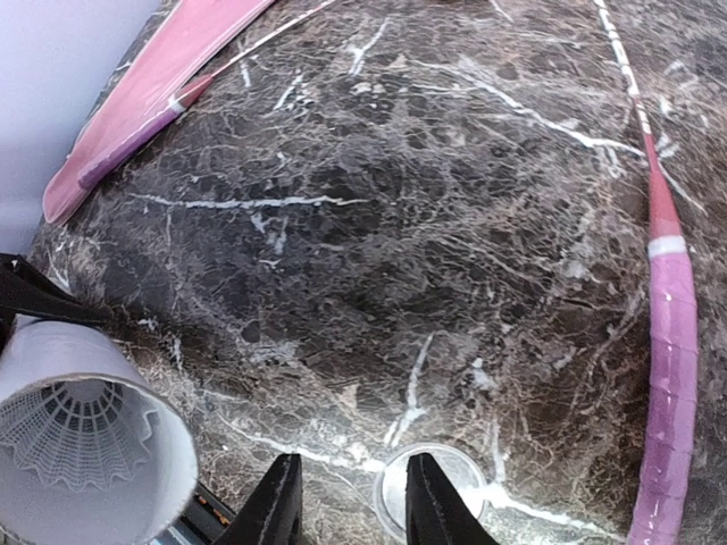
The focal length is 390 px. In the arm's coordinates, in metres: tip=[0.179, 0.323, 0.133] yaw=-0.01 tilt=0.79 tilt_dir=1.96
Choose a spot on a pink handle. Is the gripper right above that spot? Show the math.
Pink handle: pixel (675, 343)
Going straight down, the gripper lands at: (436, 419)
Gap right in the picture ≈ 0.130 m
Gap up in the picture ≈ 0.029 m
Picture right, in the arm's axes = (cos(yaw), sin(yaw)) = (cos(-0.01), sin(-0.01)) = (1.000, -0.010)
Picture up, in the arm's axes = (-sin(yaw), cos(yaw)) = (0.010, 1.000)
Move = gap right × picture right + gap up × picture up = 0.130 × (1.000, -0.010) + 0.029 × (0.010, 1.000) = (0.130, 0.028) m
Goal = tip + move = (0.179, 0.323) + (0.130, 0.028) = (0.309, 0.351) m
Distance to move = √(0.130² + 0.028²) = 0.133 m
Lined up (within 0.02 m)? 0.133 ≥ 0.02, so no
